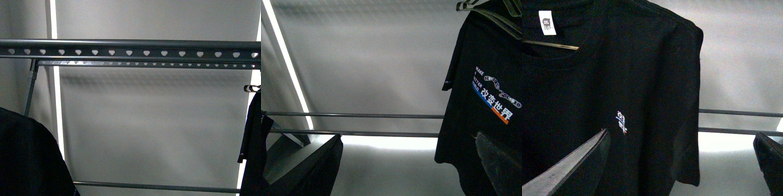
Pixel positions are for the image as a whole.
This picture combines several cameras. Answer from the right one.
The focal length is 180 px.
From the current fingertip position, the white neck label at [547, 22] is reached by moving 15.5 cm to the left, 4.4 cm up and 16.1 cm forward.
